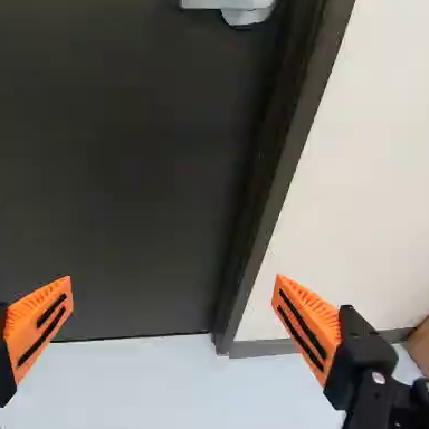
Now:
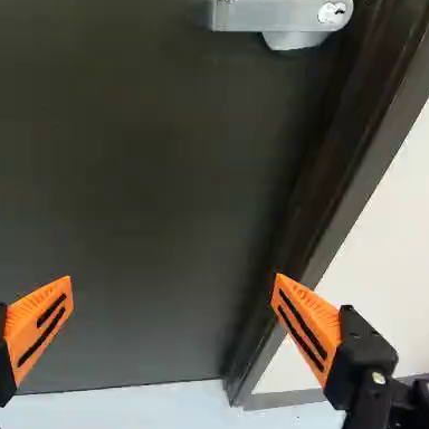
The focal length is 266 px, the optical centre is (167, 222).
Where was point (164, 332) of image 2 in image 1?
[156, 279]
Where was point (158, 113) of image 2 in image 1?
[147, 74]
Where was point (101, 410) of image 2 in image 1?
[100, 356]
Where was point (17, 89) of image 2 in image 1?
[44, 53]
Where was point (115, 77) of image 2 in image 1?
[116, 45]
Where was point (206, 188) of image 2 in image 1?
[186, 139]
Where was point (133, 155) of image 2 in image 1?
[129, 109]
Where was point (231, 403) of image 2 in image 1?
[217, 352]
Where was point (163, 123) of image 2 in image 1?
[152, 82]
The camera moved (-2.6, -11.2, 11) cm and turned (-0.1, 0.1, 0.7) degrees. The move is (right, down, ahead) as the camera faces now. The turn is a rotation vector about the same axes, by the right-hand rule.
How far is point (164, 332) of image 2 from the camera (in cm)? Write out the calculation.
Match in image 1: (156, 279)
Lens distortion: small
Without the rotation = (156, 279) rotated by (0.1, -0.1, -0.7) degrees = (156, 279)
Parallax in y = 279 − 332 = -53 px
Pixels from centre = 279 − 222 = 57 px
Depth = (focal length × move down − pixels from centre × move ahead) ÷ parallax = (266 × (-11.2) − 57 × 11) ÷ (-53) = (-2979.2 − 627) ÷ (-53) = -3606.2 ÷ (-53) = 68.0 cm
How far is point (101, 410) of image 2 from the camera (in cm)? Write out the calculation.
Match in image 1: (100, 356)
Lens distortion: small
Without the rotation = (100, 356) rotated by (0.1, -0.1, -0.7) degrees = (101, 356)
Parallax in y = 356 − 410 = -54 px
Pixels from centre = 356 − 222 = 134 px
Depth = (focal length × move down − pixels from centre × move ahead) ÷ parallax = (266 × (-11.2) − 134 × 11) ÷ (-54) = (-2979.2 − 1474) ÷ (-54) = -4453.2 ÷ (-54) = 82.5 cm
